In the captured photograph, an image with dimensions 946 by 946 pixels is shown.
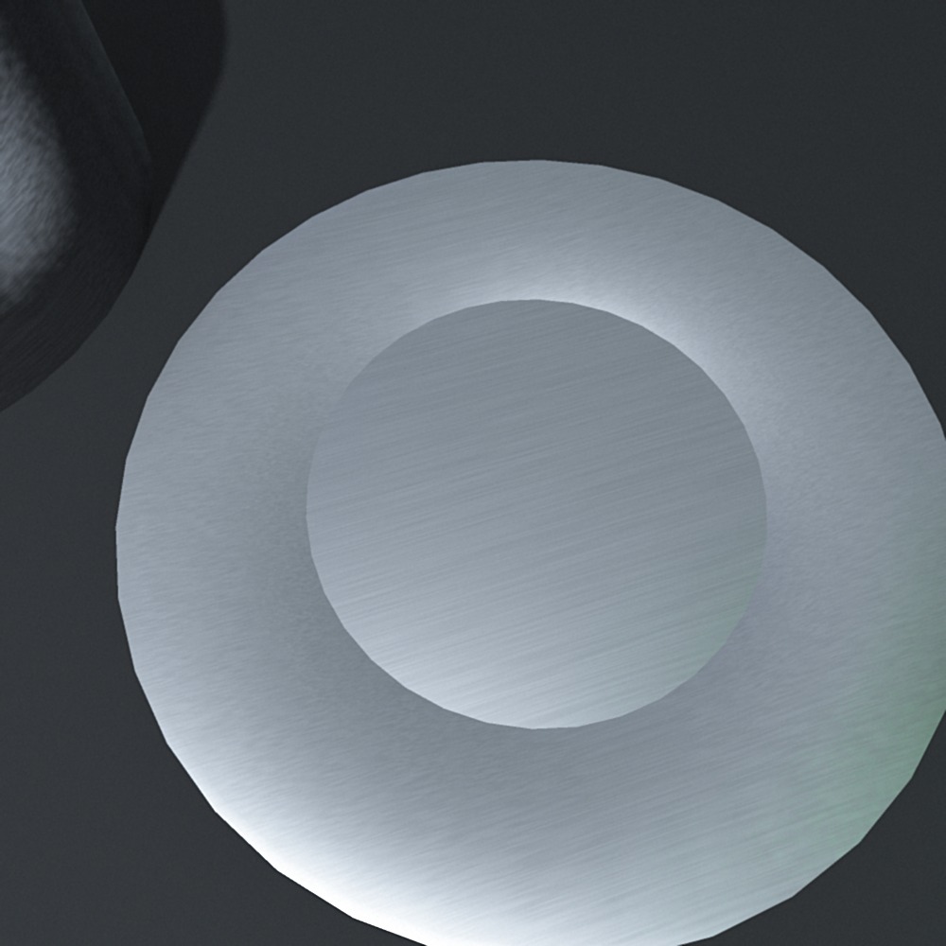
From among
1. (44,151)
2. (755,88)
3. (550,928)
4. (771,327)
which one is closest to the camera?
(550,928)

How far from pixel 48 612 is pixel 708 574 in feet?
0.589

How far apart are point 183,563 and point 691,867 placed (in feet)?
0.471

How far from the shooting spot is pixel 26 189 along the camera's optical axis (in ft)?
0.648

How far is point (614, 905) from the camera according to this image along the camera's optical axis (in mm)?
166

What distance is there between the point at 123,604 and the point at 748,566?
16.4cm

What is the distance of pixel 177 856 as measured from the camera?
18.2 cm

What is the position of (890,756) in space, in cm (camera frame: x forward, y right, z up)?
(17.7, 9.8, -6.6)

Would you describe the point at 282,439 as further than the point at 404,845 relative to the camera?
Yes

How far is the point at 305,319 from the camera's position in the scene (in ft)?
0.756

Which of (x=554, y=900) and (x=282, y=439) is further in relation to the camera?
(x=282, y=439)

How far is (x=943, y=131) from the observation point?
27.3cm

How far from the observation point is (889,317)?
24.1 centimetres

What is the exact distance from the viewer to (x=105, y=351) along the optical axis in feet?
0.786

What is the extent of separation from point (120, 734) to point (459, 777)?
0.088 metres

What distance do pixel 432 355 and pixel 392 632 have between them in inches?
3.37

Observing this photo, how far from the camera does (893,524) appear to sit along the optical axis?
0.201 meters

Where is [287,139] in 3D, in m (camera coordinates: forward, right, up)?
(0.275, -0.067, 0.121)

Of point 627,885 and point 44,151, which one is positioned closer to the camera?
point 627,885

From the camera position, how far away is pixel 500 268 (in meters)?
0.241

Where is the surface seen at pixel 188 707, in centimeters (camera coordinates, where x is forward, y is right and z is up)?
(18.3, -6.9, -5.7)

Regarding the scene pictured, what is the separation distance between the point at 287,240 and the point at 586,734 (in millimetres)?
171

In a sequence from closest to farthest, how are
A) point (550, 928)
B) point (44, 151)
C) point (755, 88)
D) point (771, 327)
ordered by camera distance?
1. point (550, 928)
2. point (44, 151)
3. point (771, 327)
4. point (755, 88)
